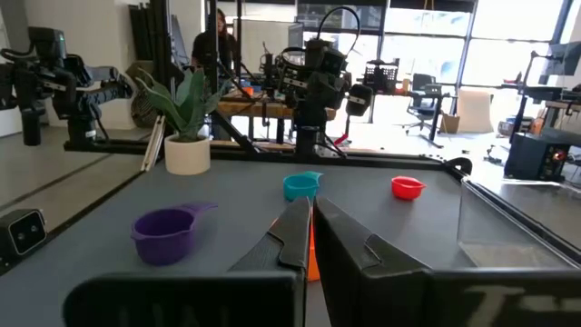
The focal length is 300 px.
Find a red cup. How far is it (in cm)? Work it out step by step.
Position in the image: (408, 186)
Edge pixels: (392, 185), (421, 191)
Apparent size = sqrt((421 - 392)^2 + (191 - 185)^2) = 30 px
Actual size: about 5.5 cm
Depth = focal length * actual size / apparent size = 300 * 5.5 / 30 = 55.0 cm
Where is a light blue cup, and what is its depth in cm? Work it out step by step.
Position in the image: (301, 183)
Edge pixels: (283, 186), (319, 186)
Apparent size = 319 - 283 = 36 px
Actual size: about 6.5 cm
Depth = focal length * actual size / apparent size = 300 * 6.5 / 36 = 54.2 cm
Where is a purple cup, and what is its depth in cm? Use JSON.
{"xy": [166, 242], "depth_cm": 34.5}
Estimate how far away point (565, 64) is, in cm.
332.3
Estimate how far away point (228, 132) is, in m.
0.768
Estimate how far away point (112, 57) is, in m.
3.815
